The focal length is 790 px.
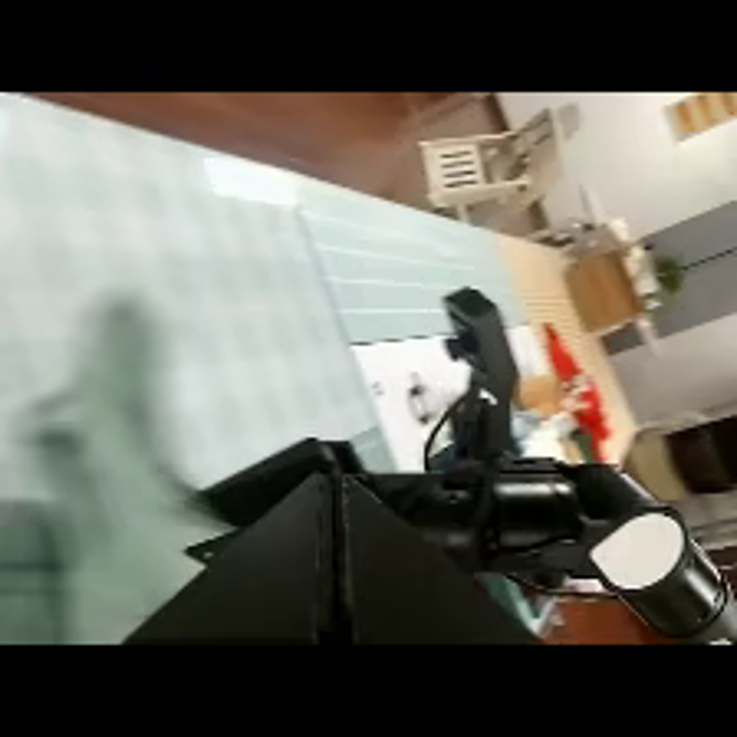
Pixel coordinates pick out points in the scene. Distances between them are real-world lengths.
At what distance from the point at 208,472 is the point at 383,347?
0.461 metres

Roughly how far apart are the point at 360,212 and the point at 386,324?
0.191 metres

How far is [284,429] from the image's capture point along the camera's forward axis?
815 millimetres

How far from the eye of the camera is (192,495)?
0.654 metres

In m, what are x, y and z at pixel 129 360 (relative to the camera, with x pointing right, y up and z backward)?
(-0.175, 0.017, -0.648)

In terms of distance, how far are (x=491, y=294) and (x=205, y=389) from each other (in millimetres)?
1101

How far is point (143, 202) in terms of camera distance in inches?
28.93

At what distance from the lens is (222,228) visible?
2.762 feet

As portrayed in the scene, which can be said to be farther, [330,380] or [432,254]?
[432,254]

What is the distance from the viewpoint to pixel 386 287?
118.9 centimetres

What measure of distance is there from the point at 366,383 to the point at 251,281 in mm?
232

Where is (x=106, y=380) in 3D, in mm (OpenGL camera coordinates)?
(-185, 1, -618)

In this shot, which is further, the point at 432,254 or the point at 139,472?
the point at 432,254

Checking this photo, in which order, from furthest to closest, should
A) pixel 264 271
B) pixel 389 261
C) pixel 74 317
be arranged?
pixel 389 261 > pixel 264 271 > pixel 74 317

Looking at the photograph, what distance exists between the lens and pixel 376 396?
1.020 metres

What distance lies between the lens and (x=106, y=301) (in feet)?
2.123

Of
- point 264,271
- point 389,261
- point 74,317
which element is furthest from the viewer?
point 389,261

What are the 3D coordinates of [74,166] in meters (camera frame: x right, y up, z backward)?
(-0.228, 0.182, -0.668)

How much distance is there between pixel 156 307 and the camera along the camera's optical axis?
0.700 m

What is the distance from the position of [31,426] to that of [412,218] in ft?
3.248

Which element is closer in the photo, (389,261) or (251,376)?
(251,376)

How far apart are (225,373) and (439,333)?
633mm

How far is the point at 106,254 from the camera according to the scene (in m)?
0.666
